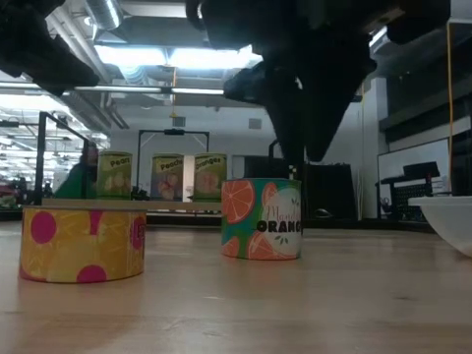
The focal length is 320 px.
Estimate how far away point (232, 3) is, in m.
0.212
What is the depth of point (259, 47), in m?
0.266
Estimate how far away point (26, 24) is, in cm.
29.9
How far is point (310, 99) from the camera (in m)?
0.229
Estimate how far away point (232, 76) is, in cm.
30.6
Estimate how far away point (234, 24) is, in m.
0.215
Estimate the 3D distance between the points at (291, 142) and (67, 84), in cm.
24.6
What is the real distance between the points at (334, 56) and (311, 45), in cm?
1.9
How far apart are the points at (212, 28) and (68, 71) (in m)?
0.159
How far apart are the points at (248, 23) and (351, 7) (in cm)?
7.1
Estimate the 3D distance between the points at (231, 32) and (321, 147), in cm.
10.6
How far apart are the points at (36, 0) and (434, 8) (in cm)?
35.6
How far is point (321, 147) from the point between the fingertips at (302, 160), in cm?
1.9
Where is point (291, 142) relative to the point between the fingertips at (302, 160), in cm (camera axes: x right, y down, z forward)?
-0.5, -1.6, 1.2
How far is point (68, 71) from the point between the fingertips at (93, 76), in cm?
2.5
